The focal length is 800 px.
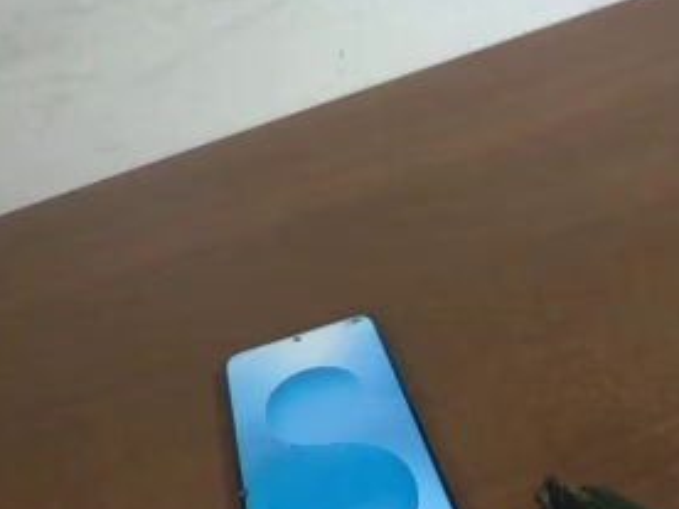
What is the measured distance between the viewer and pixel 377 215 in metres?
0.475

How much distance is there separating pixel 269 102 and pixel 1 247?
23.2 cm

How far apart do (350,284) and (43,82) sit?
299 mm

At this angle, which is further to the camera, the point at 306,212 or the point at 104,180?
the point at 104,180

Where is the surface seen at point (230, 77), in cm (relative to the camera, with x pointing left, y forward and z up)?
(8.4, 60.1, 13.5)

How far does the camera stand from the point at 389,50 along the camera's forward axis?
62.3 cm

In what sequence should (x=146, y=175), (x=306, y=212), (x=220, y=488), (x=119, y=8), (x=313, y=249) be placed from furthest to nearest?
(x=146, y=175), (x=119, y=8), (x=306, y=212), (x=313, y=249), (x=220, y=488)

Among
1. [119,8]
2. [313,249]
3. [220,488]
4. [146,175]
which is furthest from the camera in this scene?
[146,175]

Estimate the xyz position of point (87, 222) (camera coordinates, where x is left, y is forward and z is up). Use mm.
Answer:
(183, 559, 23)

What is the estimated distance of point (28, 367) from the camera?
42.6 cm

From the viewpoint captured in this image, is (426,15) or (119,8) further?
(426,15)

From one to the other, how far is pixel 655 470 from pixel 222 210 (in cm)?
31.0

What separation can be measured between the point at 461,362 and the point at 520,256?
7.9cm

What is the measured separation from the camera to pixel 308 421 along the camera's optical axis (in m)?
0.341

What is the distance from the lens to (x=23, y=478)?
35.4 centimetres

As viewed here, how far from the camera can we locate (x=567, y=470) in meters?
0.303

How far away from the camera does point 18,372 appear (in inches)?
16.69

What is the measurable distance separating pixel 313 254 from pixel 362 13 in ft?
0.764

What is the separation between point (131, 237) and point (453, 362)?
0.255 metres

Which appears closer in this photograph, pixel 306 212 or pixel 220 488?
pixel 220 488

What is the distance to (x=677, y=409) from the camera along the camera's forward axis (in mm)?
318

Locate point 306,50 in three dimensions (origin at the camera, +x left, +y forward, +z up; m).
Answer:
(0.026, 0.606, 0.154)

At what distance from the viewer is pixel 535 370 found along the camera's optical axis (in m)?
0.348
